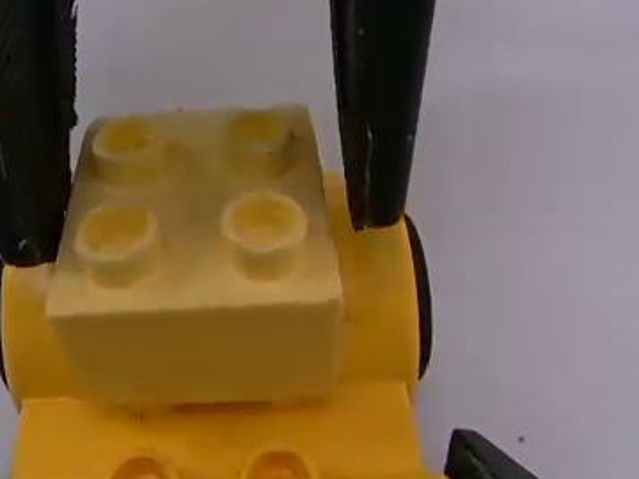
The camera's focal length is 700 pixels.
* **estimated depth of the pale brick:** 79 millimetres
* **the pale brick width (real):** 32 millimetres
